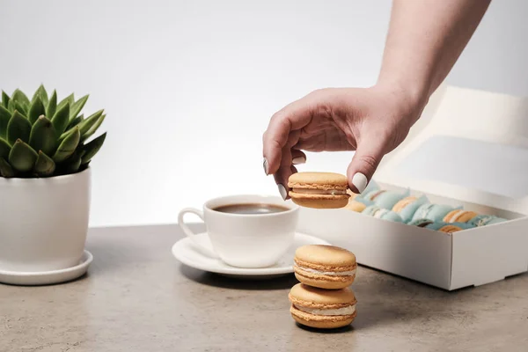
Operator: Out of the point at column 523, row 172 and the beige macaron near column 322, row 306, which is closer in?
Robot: Between the beige macaron near column 322, row 306 and the point at column 523, row 172, the nearer to the camera turns out to be the beige macaron near column 322, row 306.
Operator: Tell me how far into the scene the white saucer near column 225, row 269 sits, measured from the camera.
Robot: The depth of the white saucer near column 225, row 269 is 0.965 metres.
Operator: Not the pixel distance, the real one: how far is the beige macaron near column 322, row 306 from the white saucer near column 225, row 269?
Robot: Measured point to point, the beige macaron near column 322, row 306 and the white saucer near column 225, row 269 are 0.134 metres apart.
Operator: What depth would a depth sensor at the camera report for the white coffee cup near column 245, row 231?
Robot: The range from the camera to the white coffee cup near column 245, row 231 is 0.968 metres.
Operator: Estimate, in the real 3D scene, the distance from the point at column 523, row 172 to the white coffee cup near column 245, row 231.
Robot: The direct distance between the point at column 523, row 172 and the white coffee cup near column 245, row 231 works out to 0.513 metres.
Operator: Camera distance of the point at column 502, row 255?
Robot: Seen from the camera, the point at column 502, row 255 lies at a depth of 0.983 metres.
